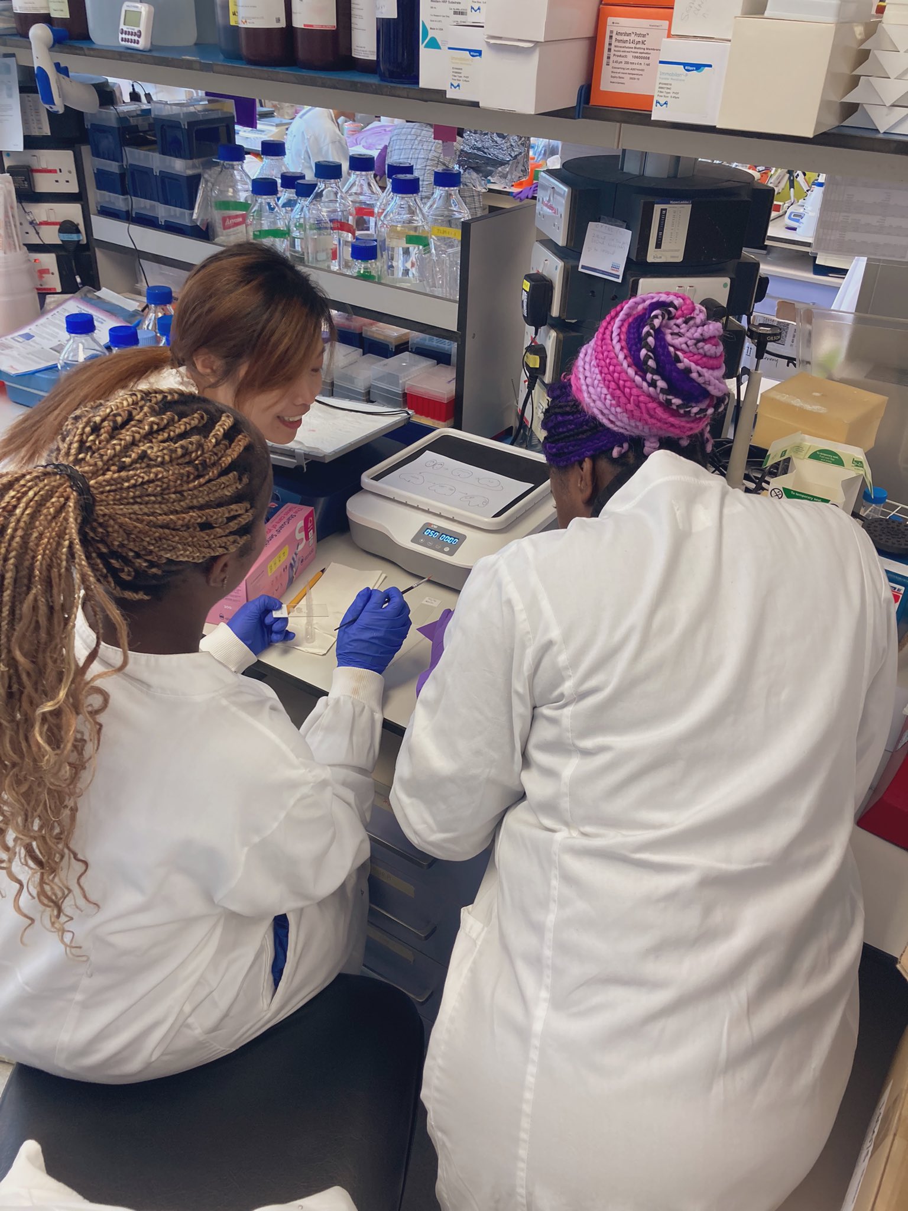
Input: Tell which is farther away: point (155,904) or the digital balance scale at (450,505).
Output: The digital balance scale at (450,505) is further.
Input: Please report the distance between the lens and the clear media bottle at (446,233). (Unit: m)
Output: The camera is 1.962 m from the clear media bottle at (446,233).
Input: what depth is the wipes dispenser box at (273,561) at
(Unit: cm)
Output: About 163.1 cm from the camera.
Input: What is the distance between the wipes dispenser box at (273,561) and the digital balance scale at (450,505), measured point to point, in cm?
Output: Just about 25.5 cm.
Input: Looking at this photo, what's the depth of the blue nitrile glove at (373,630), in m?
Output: The blue nitrile glove at (373,630) sits about 1.509 m away.
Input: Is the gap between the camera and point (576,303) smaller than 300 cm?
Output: Yes.
